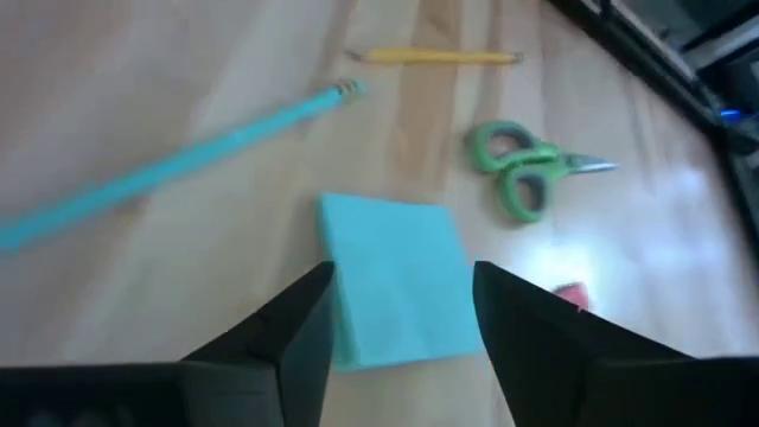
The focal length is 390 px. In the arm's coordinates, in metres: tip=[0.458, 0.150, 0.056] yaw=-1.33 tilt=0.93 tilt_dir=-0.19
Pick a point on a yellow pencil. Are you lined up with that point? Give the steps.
Yellow pencil: at (401, 55)
Spot straight below the gripper: (324, 316)
Gap right in the picture ≈ 0.041 m
Gap up in the picture ≈ 0.173 m
Picture right, in the arm's axes = (cos(yaw), sin(yaw)) = (cos(-1.33), sin(-1.33)) = (0.238, -0.971)
Picture up, in the arm's axes = (-sin(yaw), cos(yaw)) = (0.971, 0.238)
Move = gap right × picture right + gap up × picture up = 0.041 × (0.238, -0.971) + 0.173 × (0.971, 0.238) = (0.178, 0.001) m
New position = tip + move = (0.458, 0.150) + (0.178, 0.001) = (0.636, 0.151) m
Length of the move = √(0.178² + 0.001²) = 0.178 m
Lined up (within 0.02 m)? 0.178 ≥ 0.02, so no
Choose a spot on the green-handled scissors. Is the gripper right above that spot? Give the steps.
Green-handled scissors: at (536, 165)
Spot straight below the gripper: (324, 316)
Gap right in the picture ≈ 0.150 m
Gap up in the picture ≈ 0.119 m
Picture right, in the arm's axes = (cos(yaw), sin(yaw)) = (cos(-1.33), sin(-1.33)) = (0.238, -0.971)
Picture up, in the arm's axes = (-sin(yaw), cos(yaw)) = (0.971, 0.238)
Move = gap right × picture right + gap up × picture up = 0.150 × (0.238, -0.971) + 0.119 × (0.971, 0.238) = (0.151, -0.117) m
New position = tip + move = (0.458, 0.150) + (0.151, -0.117) = (0.609, 0.033) m
Length of the move = √(0.151² + (-0.117)²) = 0.191 m
Lined up (within 0.02 m)? 0.191 ≥ 0.02, so no
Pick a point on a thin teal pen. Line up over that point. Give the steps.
Thin teal pen: at (21, 230)
Spot straight below the gripper: (324, 316)
Gap right in the picture ≈ -0.104 m
Gap up in the picture ≈ 0.015 m
Picture right, in the arm's axes = (cos(yaw), sin(yaw)) = (cos(-1.33), sin(-1.33)) = (0.238, -0.971)
Picture up, in the arm's axes = (-sin(yaw), cos(yaw)) = (0.971, 0.238)
Move = gap right × picture right + gap up × picture up = -0.104 × (0.238, -0.971) + 0.015 × (0.971, 0.238) = (-0.010, 0.105) m
New position = tip + move = (0.458, 0.150) + (-0.010, 0.105) = (0.448, 0.255) m
Length of the move = √((-0.010)² + 0.105²) = 0.105 m
Already lined up (within 0.02 m)? 0.105 ≥ 0.02, so no
